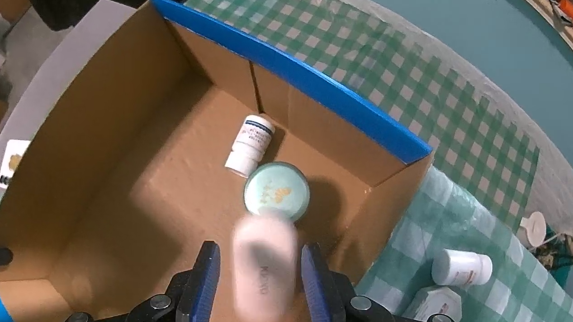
the white jar at (249,146) end-to-end length: 5.2 cm
the white jar at (249,146) est. width: 2.6 cm
closer to camera (the green checked cloth at (483,151) vs the white jar at (249,146)): the white jar
